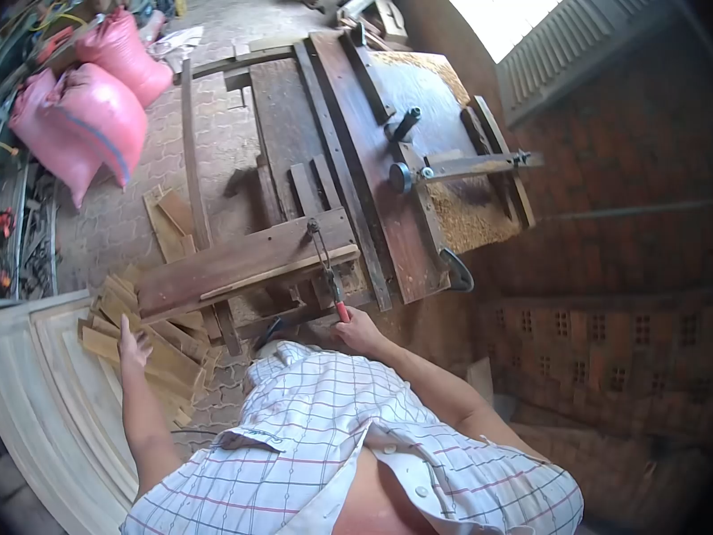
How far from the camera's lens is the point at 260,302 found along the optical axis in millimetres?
1276

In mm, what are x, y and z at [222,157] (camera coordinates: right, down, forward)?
(-746, -614, 1321)

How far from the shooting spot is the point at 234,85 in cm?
71.4

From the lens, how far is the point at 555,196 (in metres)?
1.118

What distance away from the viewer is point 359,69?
696mm

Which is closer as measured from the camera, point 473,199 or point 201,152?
point 473,199

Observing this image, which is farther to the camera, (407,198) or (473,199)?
(473,199)

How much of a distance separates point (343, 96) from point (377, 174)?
0.865 ft

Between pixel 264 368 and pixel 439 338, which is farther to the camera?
pixel 439 338

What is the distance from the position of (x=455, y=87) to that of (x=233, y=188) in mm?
1167

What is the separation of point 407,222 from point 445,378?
408 mm

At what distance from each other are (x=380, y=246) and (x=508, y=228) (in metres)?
0.448

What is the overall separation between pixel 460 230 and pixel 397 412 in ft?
1.989

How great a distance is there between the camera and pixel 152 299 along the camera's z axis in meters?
0.535

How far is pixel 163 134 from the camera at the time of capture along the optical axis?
124.4 centimetres

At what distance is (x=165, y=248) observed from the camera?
1.202 metres

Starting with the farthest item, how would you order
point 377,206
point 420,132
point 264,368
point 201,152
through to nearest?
point 201,152
point 420,132
point 377,206
point 264,368

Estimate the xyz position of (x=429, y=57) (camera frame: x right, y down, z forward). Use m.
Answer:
(0.290, -0.803, 0.804)

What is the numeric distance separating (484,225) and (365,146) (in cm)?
42.7

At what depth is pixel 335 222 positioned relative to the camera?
0.648 meters

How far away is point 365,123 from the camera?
68.7 centimetres

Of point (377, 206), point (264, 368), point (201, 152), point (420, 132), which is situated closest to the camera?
point (264, 368)

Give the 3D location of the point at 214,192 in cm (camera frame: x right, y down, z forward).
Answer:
(-76.3, -40.0, 129.7)
